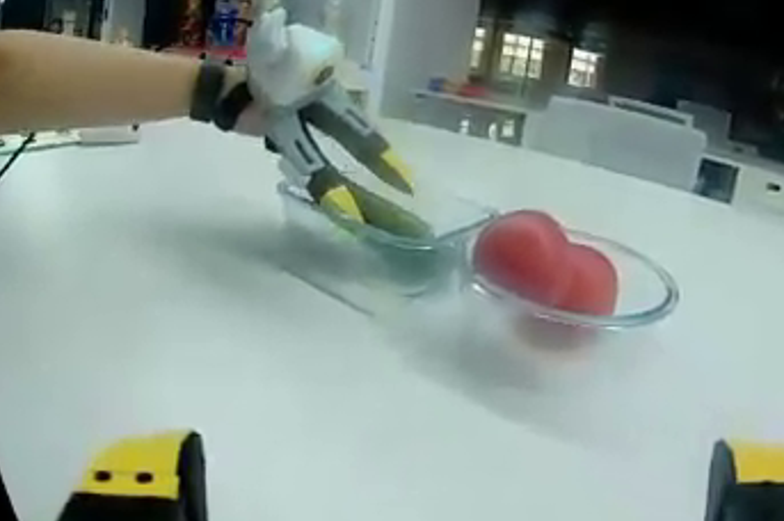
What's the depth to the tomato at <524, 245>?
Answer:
29.5 cm
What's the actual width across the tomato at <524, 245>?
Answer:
5.8 cm
